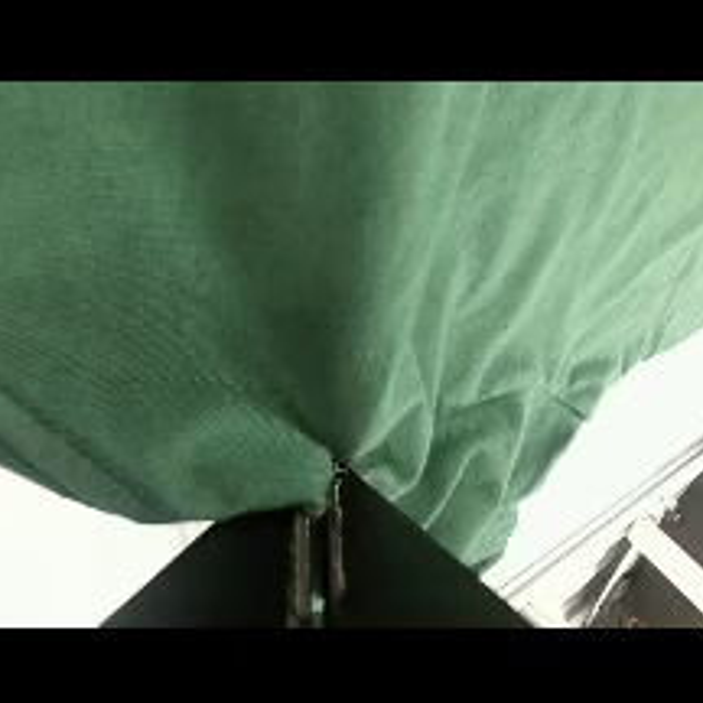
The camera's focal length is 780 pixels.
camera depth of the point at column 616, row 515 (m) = 0.534
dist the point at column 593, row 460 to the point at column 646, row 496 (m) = 0.154
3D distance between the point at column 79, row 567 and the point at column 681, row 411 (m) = 0.455
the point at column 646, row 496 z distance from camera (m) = 0.557
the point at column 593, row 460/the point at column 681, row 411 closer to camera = point at column 593, row 460
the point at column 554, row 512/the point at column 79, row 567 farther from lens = point at column 554, row 512
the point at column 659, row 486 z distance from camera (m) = 0.574
